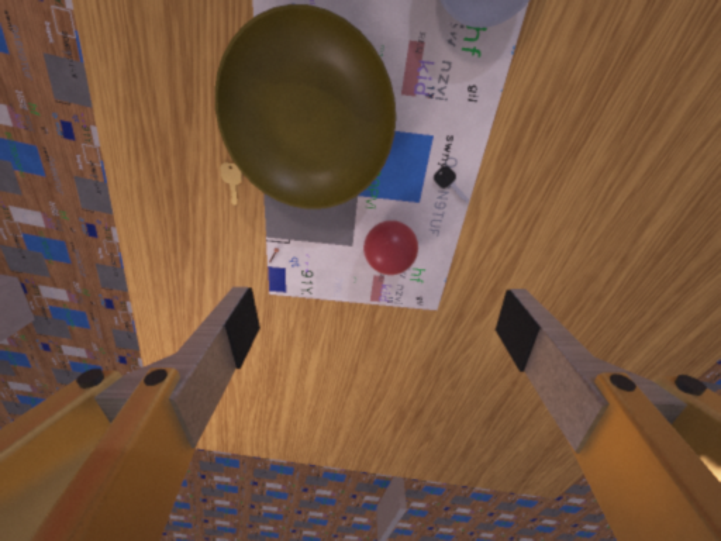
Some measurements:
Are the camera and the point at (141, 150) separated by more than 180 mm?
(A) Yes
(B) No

A

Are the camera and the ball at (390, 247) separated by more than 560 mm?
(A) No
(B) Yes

A

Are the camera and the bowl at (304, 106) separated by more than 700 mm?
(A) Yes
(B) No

B

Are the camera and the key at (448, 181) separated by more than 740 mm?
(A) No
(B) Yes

A

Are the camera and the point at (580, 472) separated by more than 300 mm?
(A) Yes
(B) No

A

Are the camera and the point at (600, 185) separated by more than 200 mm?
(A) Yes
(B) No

A

